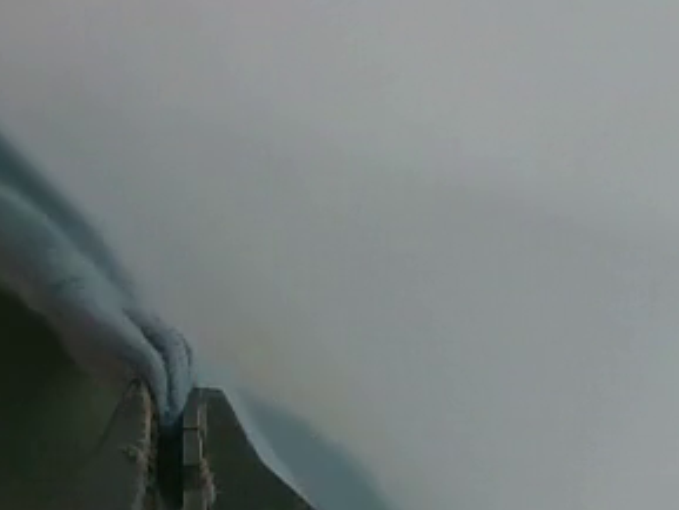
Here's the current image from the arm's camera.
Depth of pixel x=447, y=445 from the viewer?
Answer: approximately 26.8 in
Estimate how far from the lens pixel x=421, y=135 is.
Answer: approximately 20.0 in
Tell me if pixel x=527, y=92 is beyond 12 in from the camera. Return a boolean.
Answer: true
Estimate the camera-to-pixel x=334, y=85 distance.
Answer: approximately 19.4 in
